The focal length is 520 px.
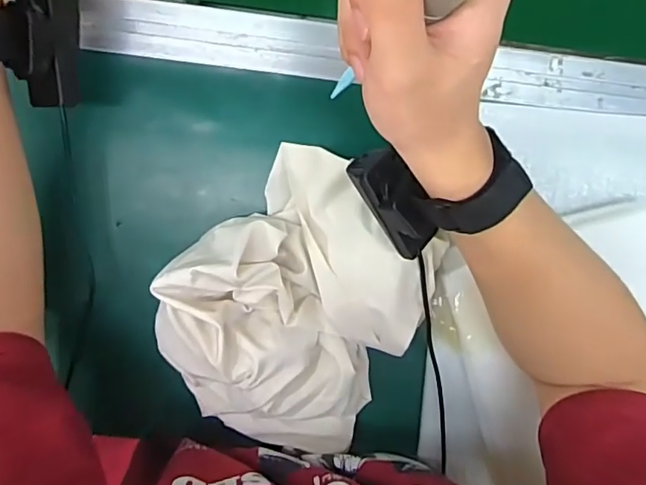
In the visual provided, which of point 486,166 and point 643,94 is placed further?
point 643,94

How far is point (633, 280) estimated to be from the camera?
41.9 centimetres

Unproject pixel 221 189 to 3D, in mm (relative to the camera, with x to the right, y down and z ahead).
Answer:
(-78, -41, 403)

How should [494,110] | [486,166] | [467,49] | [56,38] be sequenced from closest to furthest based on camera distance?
[467,49] → [486,166] → [56,38] → [494,110]

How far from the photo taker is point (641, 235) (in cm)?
40.9

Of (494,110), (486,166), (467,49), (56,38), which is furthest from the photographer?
(494,110)

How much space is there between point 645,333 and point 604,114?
0.547ft

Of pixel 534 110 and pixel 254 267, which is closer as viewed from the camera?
pixel 254 267

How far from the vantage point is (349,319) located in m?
0.37

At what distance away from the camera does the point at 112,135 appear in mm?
395

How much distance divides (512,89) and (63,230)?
0.36m

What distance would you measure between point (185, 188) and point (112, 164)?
2.30 inches

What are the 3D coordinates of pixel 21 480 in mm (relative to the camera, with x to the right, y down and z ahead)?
(-151, 119, 263)

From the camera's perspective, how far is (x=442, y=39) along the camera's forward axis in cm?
21.1

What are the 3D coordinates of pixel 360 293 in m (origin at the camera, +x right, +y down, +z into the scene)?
(0.026, 0.036, 0.366)

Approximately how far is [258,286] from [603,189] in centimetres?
27.7

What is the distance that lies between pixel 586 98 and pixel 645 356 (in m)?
0.20

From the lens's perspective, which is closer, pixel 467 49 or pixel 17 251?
pixel 467 49

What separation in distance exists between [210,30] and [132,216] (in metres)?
0.15

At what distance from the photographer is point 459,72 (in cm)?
21.4

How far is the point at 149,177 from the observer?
402 mm

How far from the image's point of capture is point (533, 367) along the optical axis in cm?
36.5

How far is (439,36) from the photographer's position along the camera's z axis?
0.21 metres
